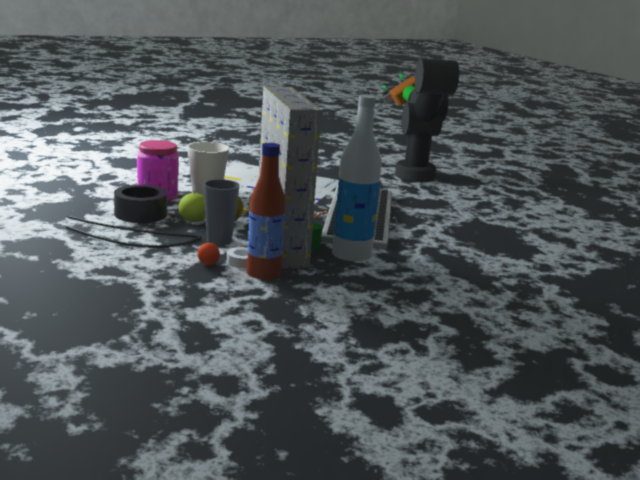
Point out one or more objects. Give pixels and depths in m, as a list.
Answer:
- box (296, 165): 1.394 m

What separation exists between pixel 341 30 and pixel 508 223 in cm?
320.9

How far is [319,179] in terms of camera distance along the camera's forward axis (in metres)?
2.00

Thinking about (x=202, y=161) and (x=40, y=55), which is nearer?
(x=202, y=161)

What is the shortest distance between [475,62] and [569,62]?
551 mm

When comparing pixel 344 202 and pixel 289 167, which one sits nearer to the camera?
pixel 289 167

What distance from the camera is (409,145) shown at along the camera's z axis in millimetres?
2046

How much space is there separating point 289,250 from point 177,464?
596 millimetres

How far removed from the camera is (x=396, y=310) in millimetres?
1331

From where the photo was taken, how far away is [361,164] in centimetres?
145.3

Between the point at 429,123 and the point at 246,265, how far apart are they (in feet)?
2.50

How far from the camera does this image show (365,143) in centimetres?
145.5

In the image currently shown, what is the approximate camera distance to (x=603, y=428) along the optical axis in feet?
3.43

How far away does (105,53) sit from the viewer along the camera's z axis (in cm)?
358.3

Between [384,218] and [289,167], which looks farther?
[384,218]

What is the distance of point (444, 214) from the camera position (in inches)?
71.74

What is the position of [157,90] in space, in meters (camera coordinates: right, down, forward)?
(-0.576, -0.530, 2.895)

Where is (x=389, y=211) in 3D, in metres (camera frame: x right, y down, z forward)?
(0.150, -0.062, 1.767)
